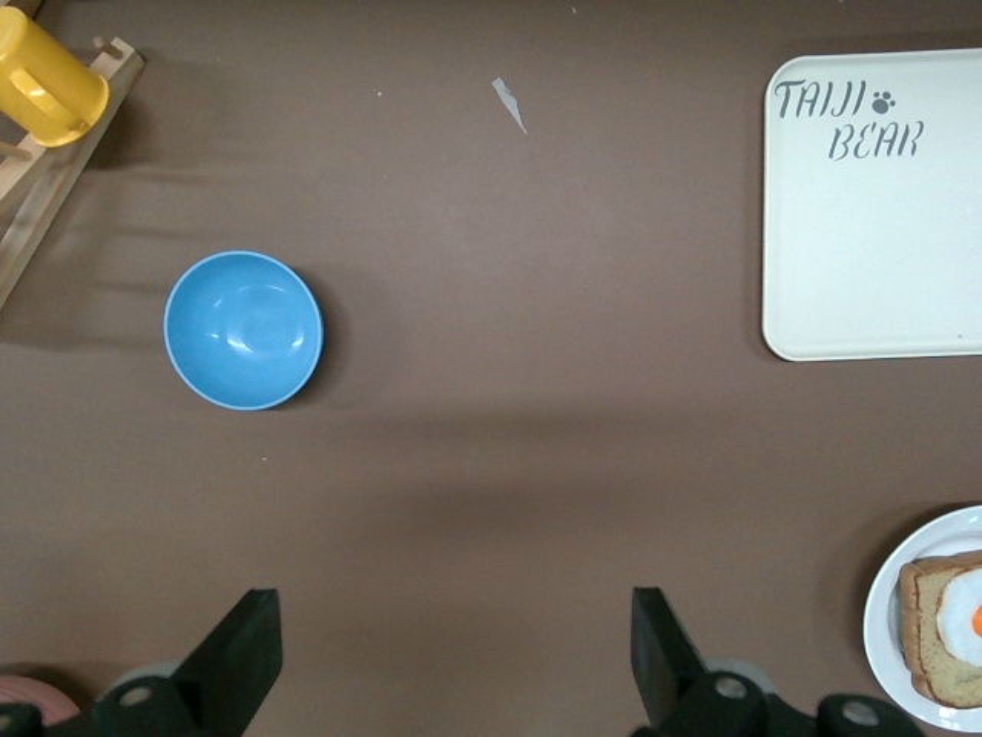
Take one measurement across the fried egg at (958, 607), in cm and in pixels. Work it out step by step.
Real span ≈ 7.7 cm
Edges: (958, 575), (958, 657)
Span in pixels = 657 - 575 = 82 px
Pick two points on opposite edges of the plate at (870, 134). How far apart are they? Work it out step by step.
Real span ≈ 26.6 cm
Edges: (872, 54), (872, 356)
Span in pixels = 356 - 54 = 302 px
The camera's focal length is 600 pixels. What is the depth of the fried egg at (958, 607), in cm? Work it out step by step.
Distance = focal length × real span / span in pixels = 600 × 7.7 / 82 = 56.3 cm
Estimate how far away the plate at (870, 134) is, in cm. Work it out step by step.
Distance = focal length × real span / span in pixels = 600 × 26.6 / 302 = 52.8 cm
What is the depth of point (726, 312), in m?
0.546
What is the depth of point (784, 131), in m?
0.524
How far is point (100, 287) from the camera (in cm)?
55.0
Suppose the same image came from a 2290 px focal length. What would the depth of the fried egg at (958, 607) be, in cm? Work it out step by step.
Distance = focal length × real span / span in pixels = 2290 × 7.7 / 82 = 215.0 cm
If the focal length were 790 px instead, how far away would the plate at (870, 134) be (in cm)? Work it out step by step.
Distance = focal length × real span / span in pixels = 790 × 26.6 / 302 = 69.6 cm
